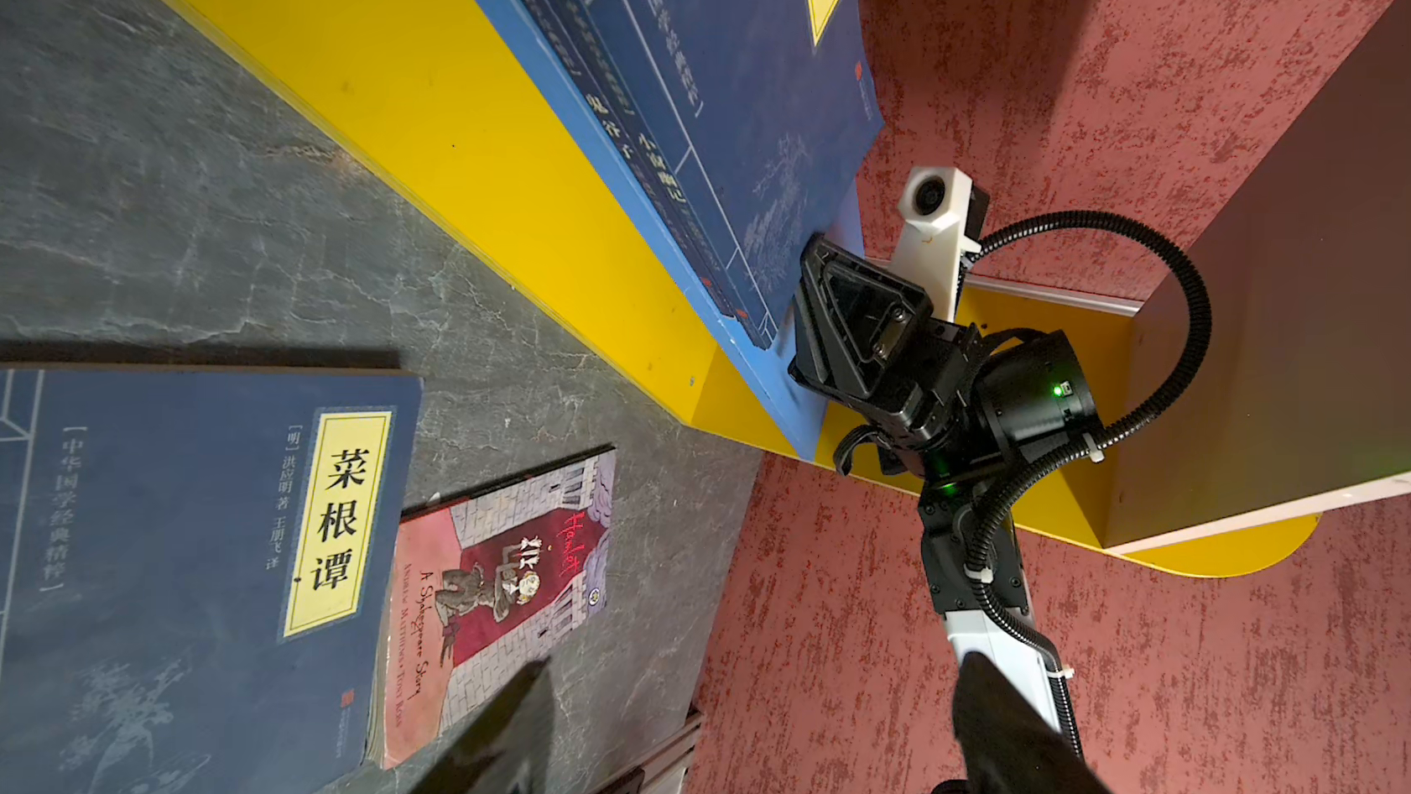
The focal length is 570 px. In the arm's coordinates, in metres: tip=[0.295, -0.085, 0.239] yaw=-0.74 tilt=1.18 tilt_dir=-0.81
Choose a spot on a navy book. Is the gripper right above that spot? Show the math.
Navy book: pixel (183, 512)
Spot straight below the gripper: (49, 400)
Gap right in the picture ~ 0.012 m
Gap up in the picture ~ -0.052 m
Picture right, in the arm's axes = (cos(yaw), sin(yaw)) = (cos(-0.74), sin(-0.74)) = (0.738, -0.674)
Picture up, in the arm's axes = (-sin(yaw), cos(yaw)) = (0.674, 0.738)
Move = gap right * picture right + gap up * picture up = 0.012 * (0.738, -0.674) + (-0.052) * (0.674, 0.738) = (-0.026, -0.046) m
Target = tip + move = (0.295, -0.085) + (-0.026, -0.046) = (0.269, -0.131) m
Distance to move = sqrt((-0.026)**2 + (-0.046)**2) = 0.053 m
Lined up (within 0.02 m)? 0.053 >= 0.02, so no
